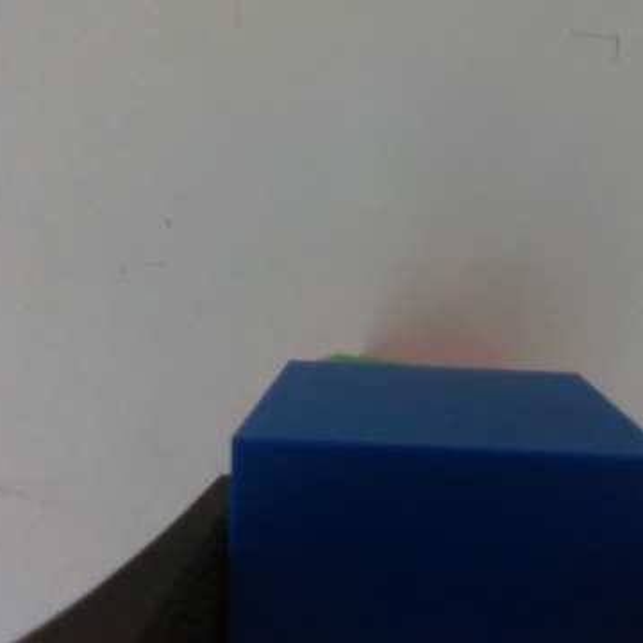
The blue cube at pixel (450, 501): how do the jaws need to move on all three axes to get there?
Right 0.2 centimeters, up 1.6 centimeters, back 1.4 centimeters
